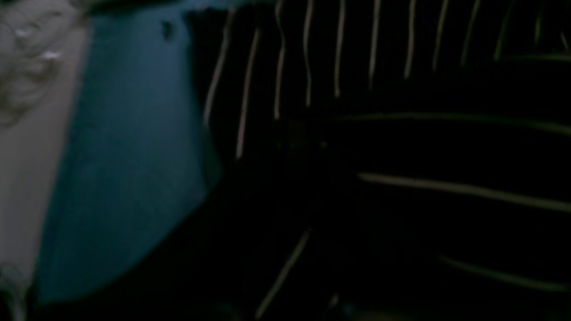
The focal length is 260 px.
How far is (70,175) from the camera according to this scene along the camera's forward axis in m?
0.240

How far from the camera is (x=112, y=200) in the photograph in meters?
0.226

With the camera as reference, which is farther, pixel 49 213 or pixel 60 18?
pixel 60 18

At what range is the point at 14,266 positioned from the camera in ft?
0.721

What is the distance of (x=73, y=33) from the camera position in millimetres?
305

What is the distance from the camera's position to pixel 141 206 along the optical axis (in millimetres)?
221

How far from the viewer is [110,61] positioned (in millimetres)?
280

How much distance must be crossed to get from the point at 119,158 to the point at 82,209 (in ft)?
0.168

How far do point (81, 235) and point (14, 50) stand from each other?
0.849 feet

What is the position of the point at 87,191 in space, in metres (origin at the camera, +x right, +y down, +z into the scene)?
(-0.173, 0.027, 0.232)

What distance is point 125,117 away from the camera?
0.831ft

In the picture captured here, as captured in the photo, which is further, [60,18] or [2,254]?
[60,18]

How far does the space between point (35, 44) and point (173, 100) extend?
0.679 feet

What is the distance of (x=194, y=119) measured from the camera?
0.786 ft

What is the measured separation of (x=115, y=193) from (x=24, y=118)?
14.8 cm

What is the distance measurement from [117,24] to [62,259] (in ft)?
0.810

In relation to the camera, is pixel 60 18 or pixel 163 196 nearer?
pixel 163 196

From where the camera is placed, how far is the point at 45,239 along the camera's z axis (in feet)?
0.733

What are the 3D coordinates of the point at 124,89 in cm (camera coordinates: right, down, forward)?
(-16.1, -7.1, 26.5)

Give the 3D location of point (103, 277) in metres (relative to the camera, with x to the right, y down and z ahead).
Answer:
(-0.141, 0.091, 0.205)

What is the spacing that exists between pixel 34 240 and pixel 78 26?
0.782 feet
